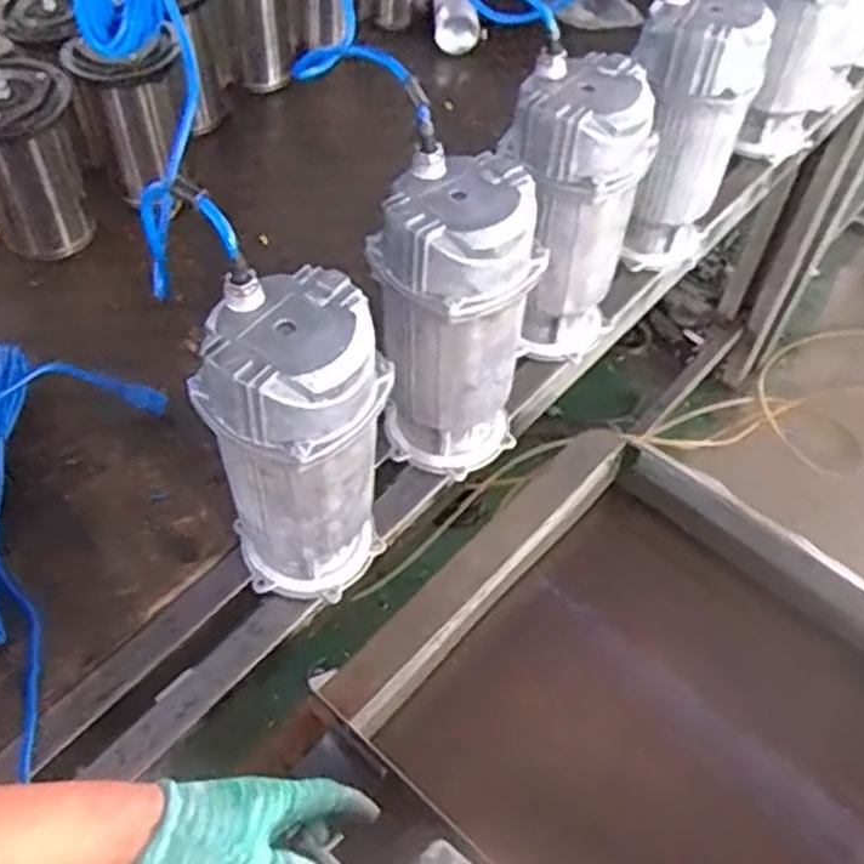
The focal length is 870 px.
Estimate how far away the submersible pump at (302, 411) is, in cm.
71.9
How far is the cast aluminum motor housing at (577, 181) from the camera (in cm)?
89.7
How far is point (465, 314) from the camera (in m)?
0.744
